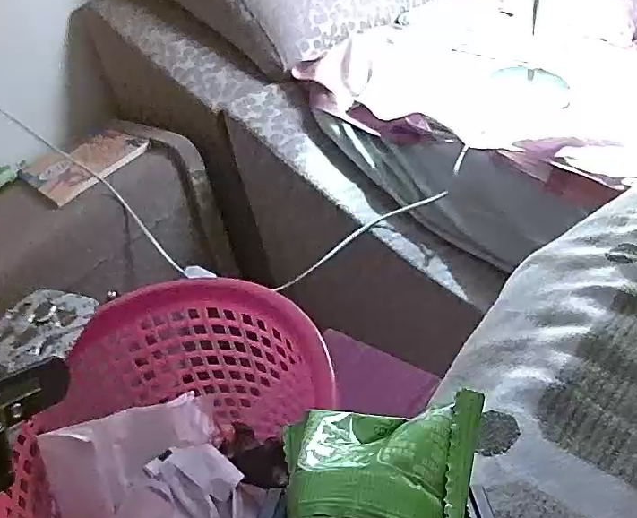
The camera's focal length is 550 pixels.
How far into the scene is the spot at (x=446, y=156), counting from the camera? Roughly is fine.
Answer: Approximately 0.67 m
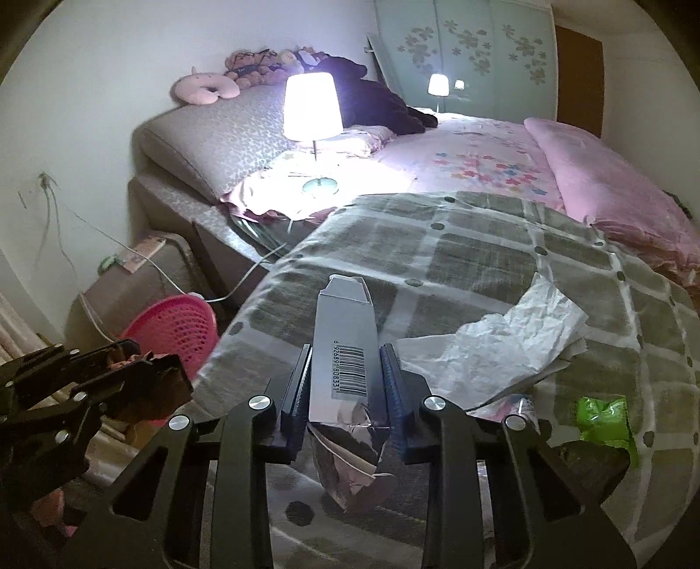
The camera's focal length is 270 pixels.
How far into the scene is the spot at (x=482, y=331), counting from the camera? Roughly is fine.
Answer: Approximately 0.17 m
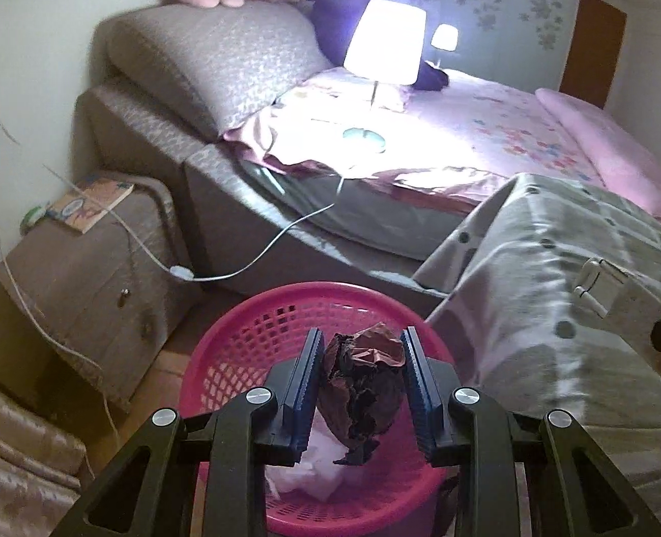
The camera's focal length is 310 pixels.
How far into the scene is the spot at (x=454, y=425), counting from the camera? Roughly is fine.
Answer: Approximately 0.07 m
